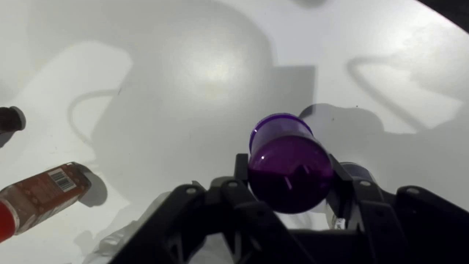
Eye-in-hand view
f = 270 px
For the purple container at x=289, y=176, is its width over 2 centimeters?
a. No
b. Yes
b.
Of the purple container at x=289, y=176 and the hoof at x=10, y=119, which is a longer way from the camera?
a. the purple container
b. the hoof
b.
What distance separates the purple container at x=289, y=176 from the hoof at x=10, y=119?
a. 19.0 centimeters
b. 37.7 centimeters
b.
